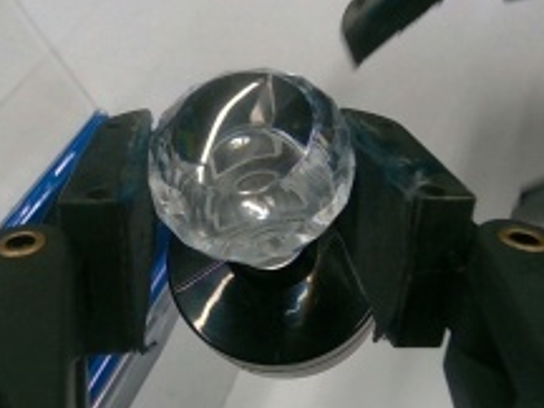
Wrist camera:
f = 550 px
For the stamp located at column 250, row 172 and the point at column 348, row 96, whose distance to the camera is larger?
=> The point at column 348, row 96, I'd say.
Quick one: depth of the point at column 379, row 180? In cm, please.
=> I'd estimate 9.2 cm.
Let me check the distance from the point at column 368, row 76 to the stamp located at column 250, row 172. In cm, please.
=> 23.6 cm or so.
